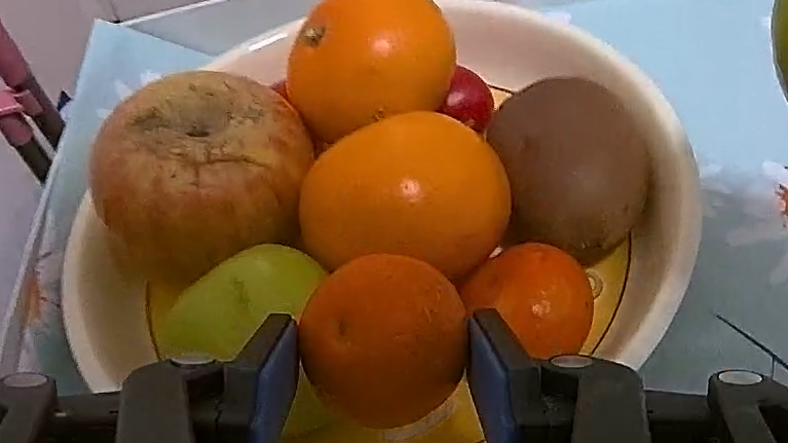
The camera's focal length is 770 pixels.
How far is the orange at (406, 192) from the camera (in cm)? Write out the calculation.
Real size ~ 5.7 cm
Endpoints: (302, 185), (509, 200)
Size in pixels = sqrt((509 - 302)**2 + (200 - 185)**2) = 208 px
Depth = focal length * real size / size in pixels = 770 * 5.7 / 208 = 21.1 cm
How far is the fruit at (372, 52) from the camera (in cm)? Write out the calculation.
Real size ~ 5.5 cm
Endpoints: (286, 80), (449, 28)
Size in pixels = sqrt((449 - 286)**2 + (80 - 28)**2) = 171 px
Depth = focal length * real size / size in pixels = 770 * 5.5 / 171 = 24.8 cm
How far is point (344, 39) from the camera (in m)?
0.24
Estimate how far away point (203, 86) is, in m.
0.24
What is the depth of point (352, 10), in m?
0.24
